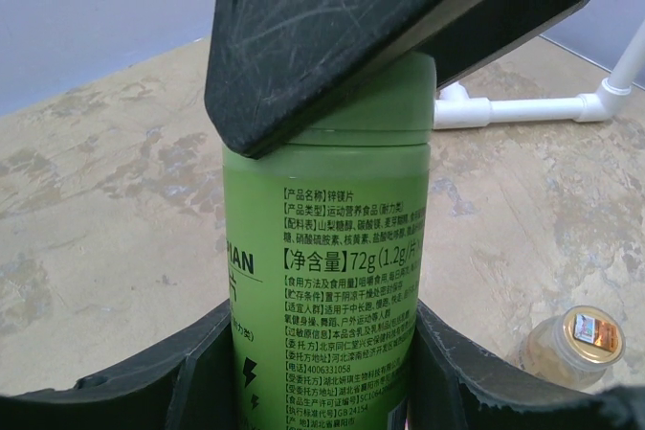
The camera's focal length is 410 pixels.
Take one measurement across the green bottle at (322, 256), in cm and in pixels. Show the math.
Real span ≈ 4.1 cm
Endpoints: (228, 256), (420, 256)
Span in the image = 420 − 228 = 192 px
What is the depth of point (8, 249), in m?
0.390
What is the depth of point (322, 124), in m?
0.070
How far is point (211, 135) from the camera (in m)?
0.487
